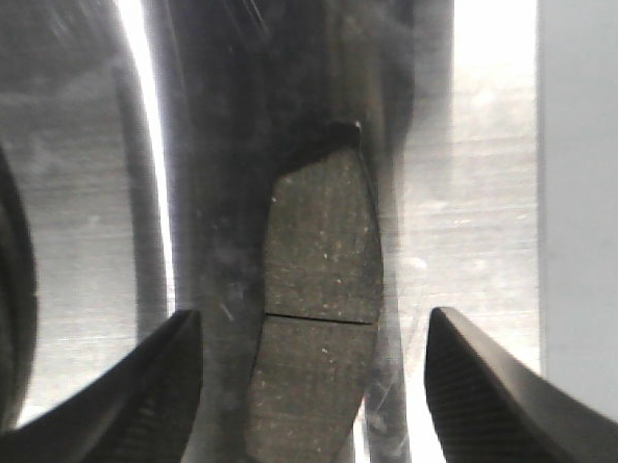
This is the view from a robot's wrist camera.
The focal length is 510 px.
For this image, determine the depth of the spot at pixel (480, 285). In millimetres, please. Approximately 153 mm
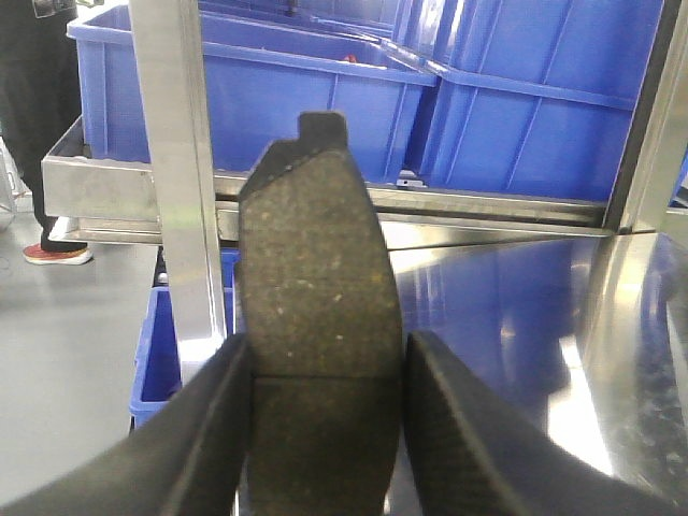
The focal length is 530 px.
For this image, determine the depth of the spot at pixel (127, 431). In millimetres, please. Approximately 1441 mm
